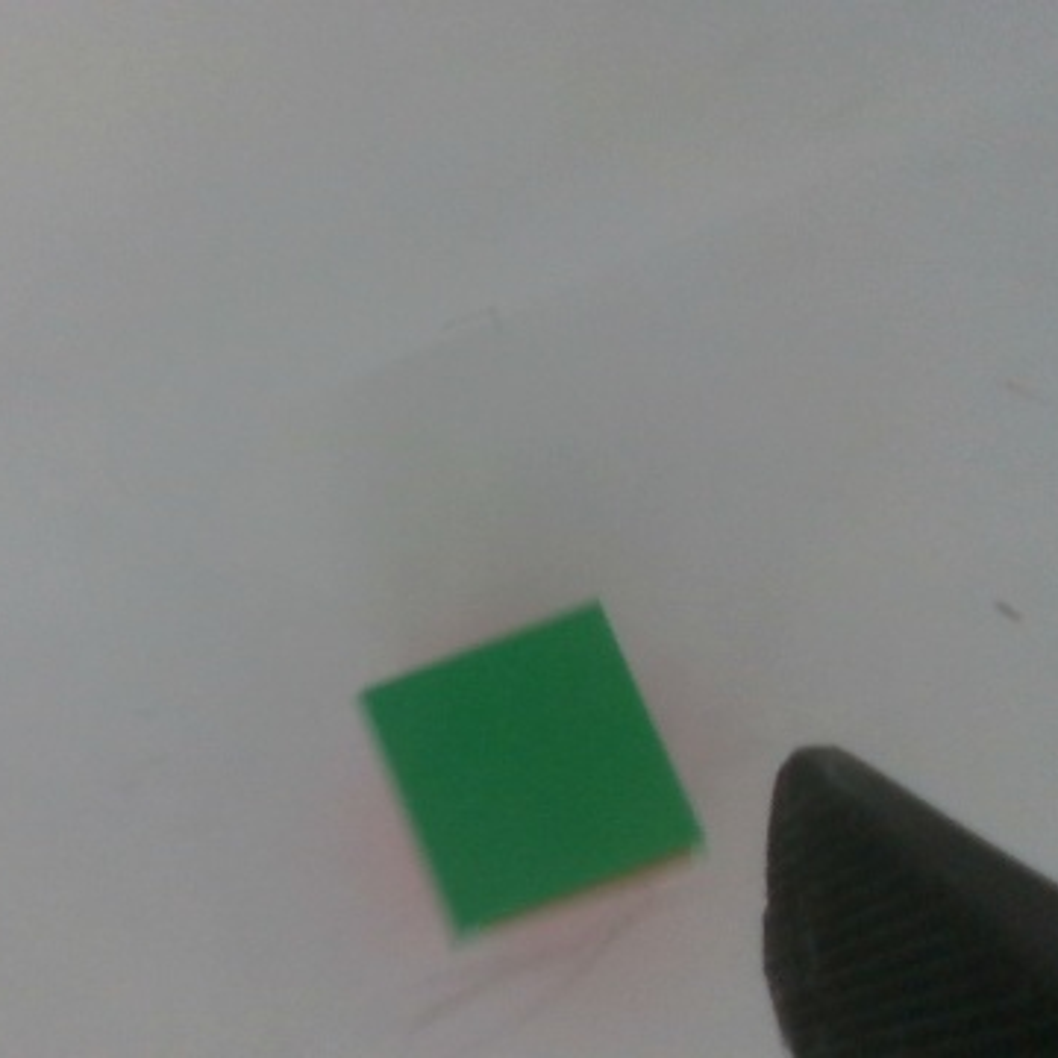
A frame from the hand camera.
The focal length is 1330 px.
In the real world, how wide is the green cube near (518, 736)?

4.7 centimeters

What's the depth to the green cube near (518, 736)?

23.7 centimeters

